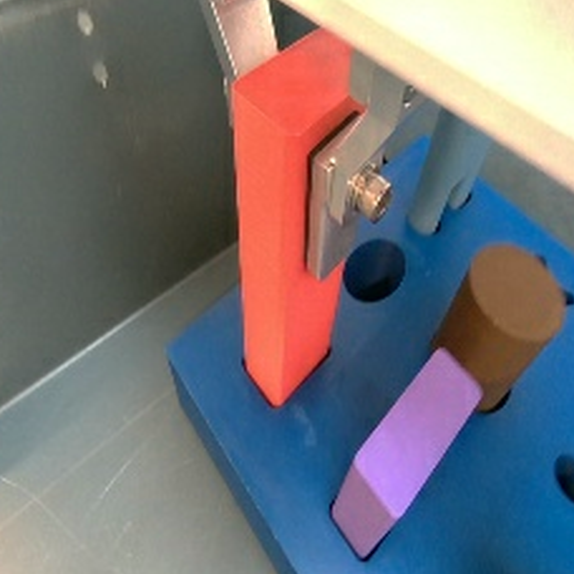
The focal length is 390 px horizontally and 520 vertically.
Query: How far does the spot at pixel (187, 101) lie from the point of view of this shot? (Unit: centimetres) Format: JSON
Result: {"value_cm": 23.6}
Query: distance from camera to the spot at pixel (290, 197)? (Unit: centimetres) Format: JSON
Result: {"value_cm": 11.9}
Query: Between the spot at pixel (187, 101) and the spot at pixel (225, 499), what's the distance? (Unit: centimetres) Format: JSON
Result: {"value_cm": 17.6}
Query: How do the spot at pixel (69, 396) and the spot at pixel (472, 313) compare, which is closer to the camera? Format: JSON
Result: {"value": "spot at pixel (472, 313)"}
